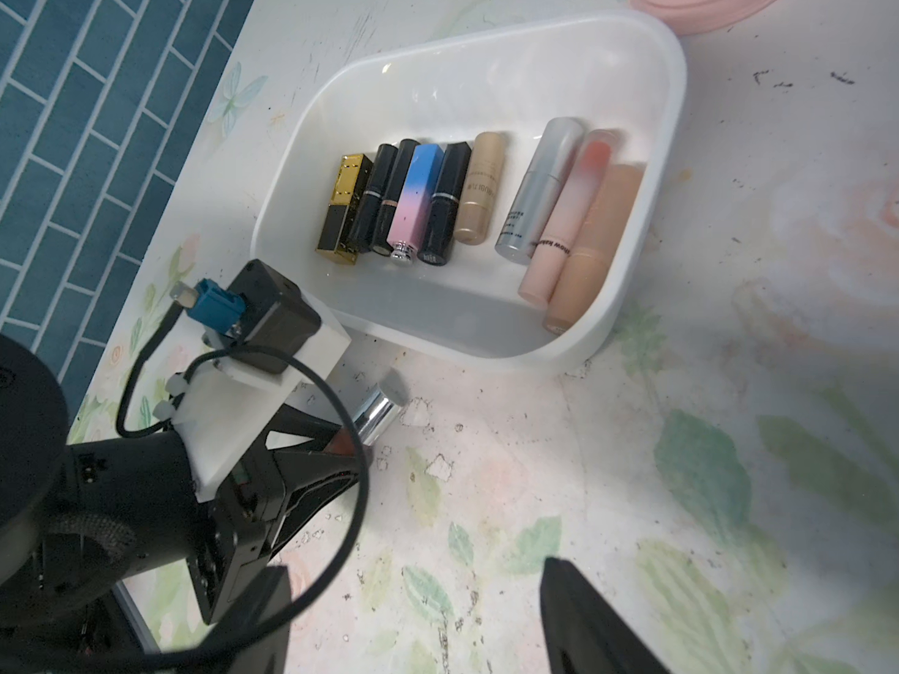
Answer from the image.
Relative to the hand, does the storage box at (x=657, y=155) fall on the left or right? Right
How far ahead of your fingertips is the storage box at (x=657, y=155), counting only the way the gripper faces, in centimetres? 11.4 cm
